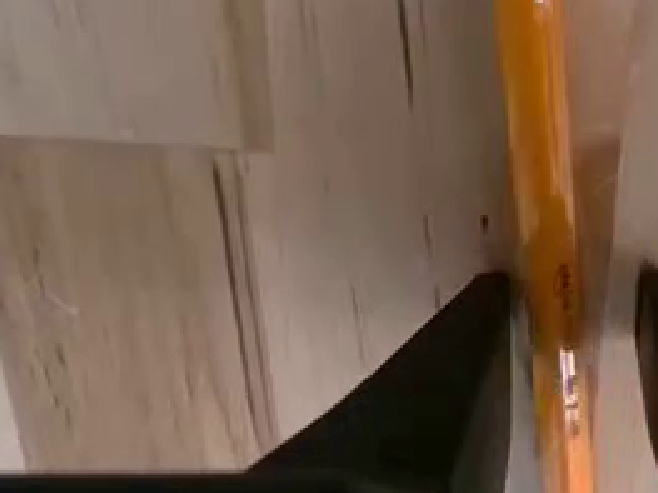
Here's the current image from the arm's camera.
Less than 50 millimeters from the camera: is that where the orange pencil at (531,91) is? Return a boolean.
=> False
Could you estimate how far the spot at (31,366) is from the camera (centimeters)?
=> Roughly 13.3 centimeters from the viewpoint.
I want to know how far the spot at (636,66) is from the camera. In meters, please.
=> Close to 0.089 meters.
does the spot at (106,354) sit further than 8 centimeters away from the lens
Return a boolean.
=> True
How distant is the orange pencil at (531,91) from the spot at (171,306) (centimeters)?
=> Looks like 6.1 centimeters.
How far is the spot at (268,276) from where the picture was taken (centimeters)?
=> I'd say 11.5 centimeters.
